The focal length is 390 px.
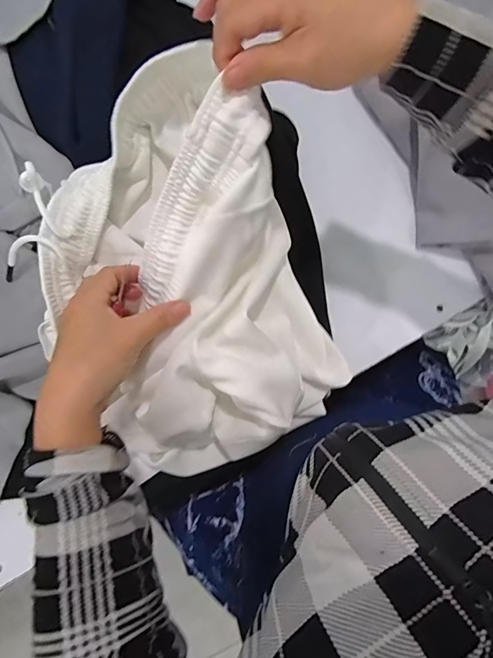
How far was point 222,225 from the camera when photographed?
0.296m

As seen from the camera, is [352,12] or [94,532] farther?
[94,532]

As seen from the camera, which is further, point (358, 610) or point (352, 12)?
point (352, 12)

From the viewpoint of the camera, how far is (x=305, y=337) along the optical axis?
1.325 feet

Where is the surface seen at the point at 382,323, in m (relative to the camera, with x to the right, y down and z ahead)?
(0.163, -0.007, 0.469)

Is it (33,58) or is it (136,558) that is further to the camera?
(33,58)

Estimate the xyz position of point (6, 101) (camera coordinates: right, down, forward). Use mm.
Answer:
(-230, -218, 377)

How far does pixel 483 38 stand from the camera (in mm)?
223

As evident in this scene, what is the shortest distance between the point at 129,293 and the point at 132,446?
0.148 meters

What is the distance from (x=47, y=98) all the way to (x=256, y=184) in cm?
24.4

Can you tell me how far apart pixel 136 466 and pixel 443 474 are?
28.6cm

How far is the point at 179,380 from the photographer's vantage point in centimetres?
33.6

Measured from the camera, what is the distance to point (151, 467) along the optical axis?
1.326ft

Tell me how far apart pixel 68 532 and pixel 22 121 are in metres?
0.370

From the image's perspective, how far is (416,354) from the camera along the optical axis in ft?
1.740

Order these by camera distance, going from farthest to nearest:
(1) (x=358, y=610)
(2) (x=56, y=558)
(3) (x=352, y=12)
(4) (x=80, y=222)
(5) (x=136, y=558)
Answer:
(4) (x=80, y=222) → (5) (x=136, y=558) → (2) (x=56, y=558) → (3) (x=352, y=12) → (1) (x=358, y=610)

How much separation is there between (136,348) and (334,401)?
22.8 centimetres

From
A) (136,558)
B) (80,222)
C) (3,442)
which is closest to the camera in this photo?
(136,558)

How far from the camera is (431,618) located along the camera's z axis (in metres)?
0.186

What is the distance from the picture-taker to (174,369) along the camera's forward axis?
332 millimetres

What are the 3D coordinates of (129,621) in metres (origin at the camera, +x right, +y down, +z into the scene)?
(-0.078, 0.195, 0.265)

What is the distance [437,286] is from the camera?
480mm

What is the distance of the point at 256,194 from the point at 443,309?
30.4cm
